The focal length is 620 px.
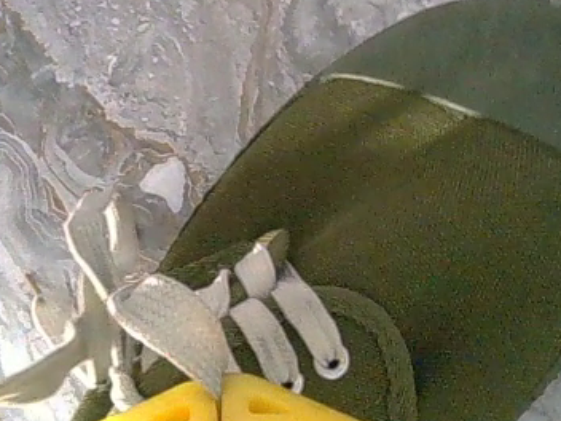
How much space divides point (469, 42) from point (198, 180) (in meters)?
0.106

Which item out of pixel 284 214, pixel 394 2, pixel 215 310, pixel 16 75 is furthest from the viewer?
pixel 16 75

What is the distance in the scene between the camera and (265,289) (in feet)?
0.474

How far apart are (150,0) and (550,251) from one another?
0.188 metres

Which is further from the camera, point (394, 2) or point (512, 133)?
point (394, 2)

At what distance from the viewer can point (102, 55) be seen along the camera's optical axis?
0.259 m

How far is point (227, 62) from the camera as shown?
0.775 ft

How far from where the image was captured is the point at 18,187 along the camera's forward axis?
25.8 centimetres

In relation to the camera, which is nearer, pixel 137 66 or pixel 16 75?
pixel 137 66

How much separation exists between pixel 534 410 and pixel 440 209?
64 mm

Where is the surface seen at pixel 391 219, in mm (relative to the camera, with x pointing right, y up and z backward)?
(27, -2, -156)

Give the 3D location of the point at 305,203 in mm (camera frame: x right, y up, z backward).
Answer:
(6, 2, -172)

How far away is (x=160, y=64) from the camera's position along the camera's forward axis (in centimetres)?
24.7

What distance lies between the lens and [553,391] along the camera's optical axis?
0.175 metres

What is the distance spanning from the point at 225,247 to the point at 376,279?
0.048 meters

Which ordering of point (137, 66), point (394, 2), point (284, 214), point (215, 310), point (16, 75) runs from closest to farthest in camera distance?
point (215, 310), point (284, 214), point (394, 2), point (137, 66), point (16, 75)

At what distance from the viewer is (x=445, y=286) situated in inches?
5.82

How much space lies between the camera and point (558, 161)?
15.1 cm

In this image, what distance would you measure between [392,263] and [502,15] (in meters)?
0.072

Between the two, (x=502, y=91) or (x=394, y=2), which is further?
(x=394, y=2)

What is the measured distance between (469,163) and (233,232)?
66mm

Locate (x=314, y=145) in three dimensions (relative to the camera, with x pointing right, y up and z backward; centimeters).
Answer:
(0.9, 1.8, -17.8)

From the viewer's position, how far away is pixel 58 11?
27.6 centimetres
